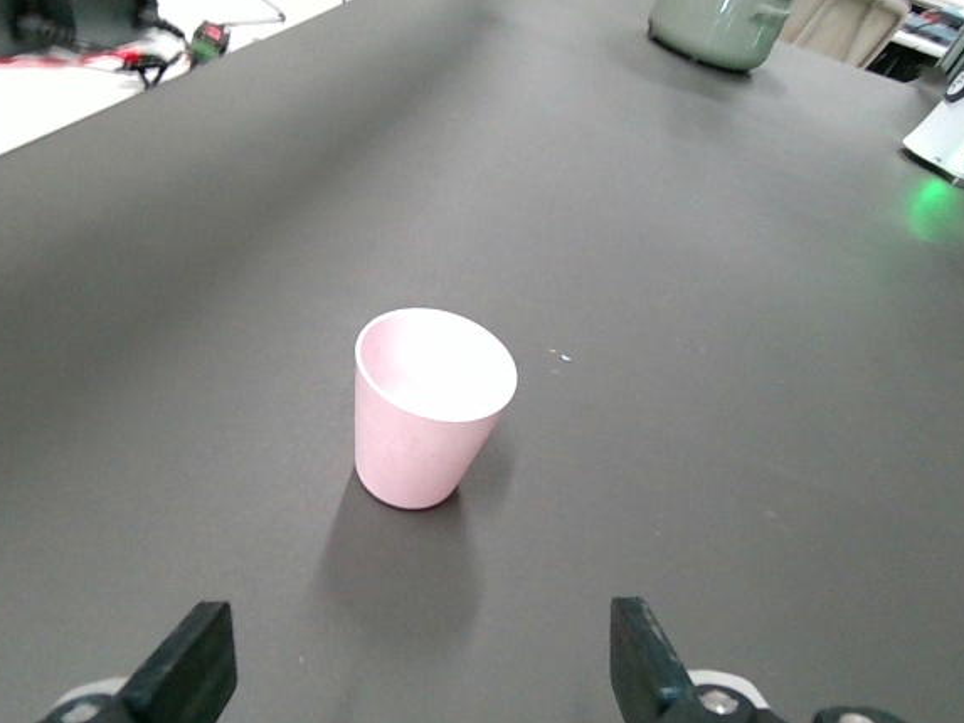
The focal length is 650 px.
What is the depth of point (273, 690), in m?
0.260
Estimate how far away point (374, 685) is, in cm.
27.1
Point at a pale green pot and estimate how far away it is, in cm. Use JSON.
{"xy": [720, 19], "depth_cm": 114.7}
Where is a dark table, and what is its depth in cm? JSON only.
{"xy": [730, 323], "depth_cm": 55.3}
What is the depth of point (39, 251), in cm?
41.0
